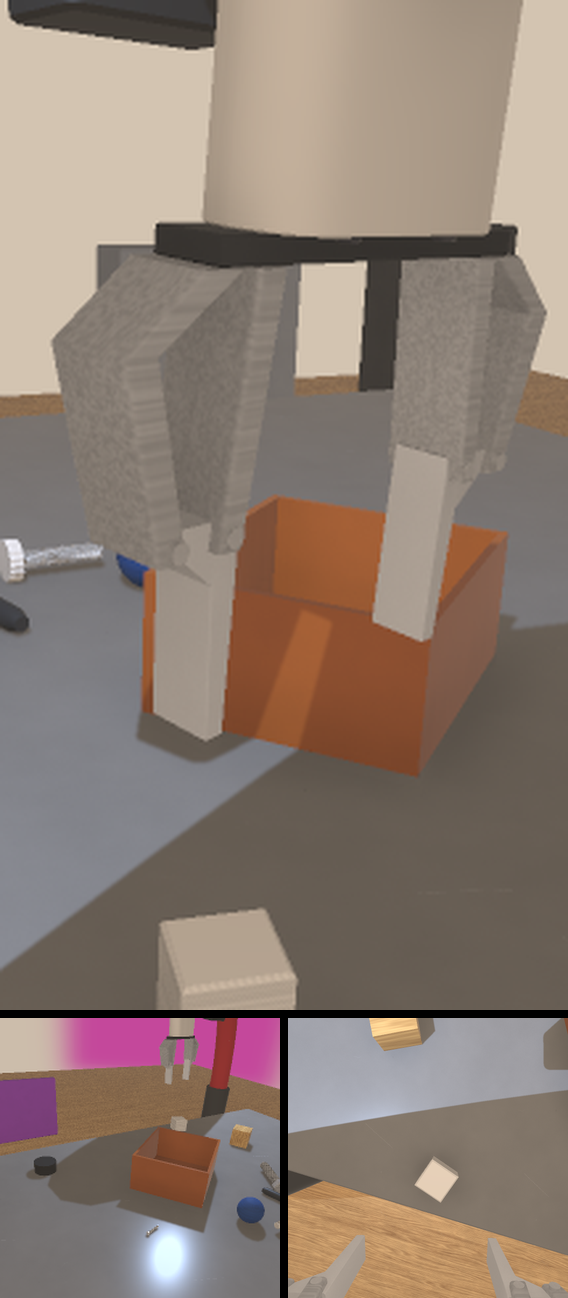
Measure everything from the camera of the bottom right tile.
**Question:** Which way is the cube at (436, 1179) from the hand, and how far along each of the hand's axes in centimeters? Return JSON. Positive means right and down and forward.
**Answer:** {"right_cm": 0.3, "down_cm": -2.0, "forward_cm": 9.1}

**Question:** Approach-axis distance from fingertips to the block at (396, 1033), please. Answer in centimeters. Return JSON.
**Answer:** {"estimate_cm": 9.0}

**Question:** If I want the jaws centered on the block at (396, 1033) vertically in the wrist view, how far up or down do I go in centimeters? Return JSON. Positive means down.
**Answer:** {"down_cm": -15.1}

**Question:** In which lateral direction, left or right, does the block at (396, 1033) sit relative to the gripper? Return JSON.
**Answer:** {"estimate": "left"}

